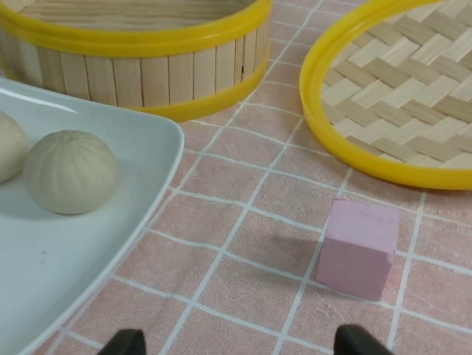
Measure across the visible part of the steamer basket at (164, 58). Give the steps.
Actual size ≈ 20.6 cm
Opposite edges: (2, 60), (266, 60)
Apparent size = 266 − 2 = 264 px
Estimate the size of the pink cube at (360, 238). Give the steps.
Actual size ≈ 4.9 cm
Opposite edges: (347, 293), (370, 203)
Apparent size = √((370 − 347)² + (293 − 203)²) = 93 px
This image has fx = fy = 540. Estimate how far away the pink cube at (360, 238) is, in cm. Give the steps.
Distance = focal length × actual size / apparent size = 540 × 4.9 / 93 = 28.5 cm
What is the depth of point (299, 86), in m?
0.41
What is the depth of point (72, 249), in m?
0.30
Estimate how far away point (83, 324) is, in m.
0.27
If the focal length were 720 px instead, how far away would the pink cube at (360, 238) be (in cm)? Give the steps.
Distance = focal length × actual size / apparent size = 720 × 4.9 / 93 = 37.9 cm
